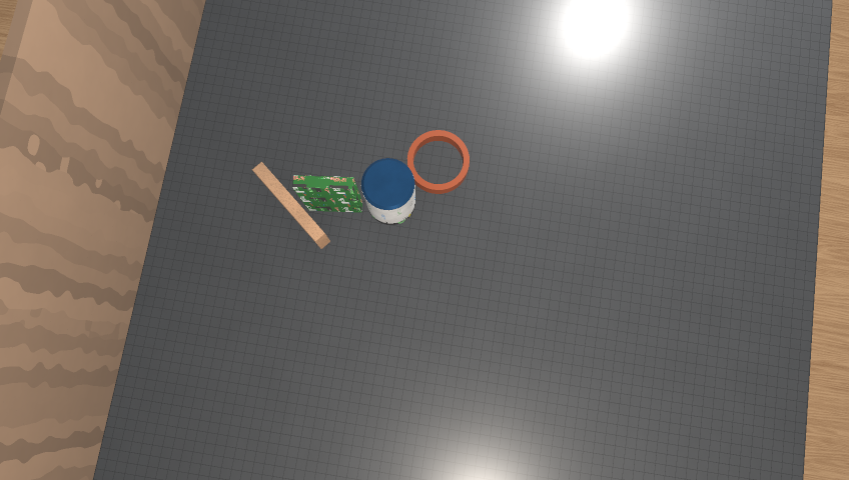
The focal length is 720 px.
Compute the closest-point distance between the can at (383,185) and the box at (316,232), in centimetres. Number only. 7
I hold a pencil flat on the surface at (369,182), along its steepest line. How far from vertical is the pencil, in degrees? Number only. 89
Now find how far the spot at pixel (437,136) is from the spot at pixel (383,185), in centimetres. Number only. 15
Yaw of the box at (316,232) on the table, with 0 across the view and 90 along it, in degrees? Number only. 48
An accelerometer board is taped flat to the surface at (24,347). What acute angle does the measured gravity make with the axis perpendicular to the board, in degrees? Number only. 90
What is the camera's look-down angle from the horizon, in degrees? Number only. 79
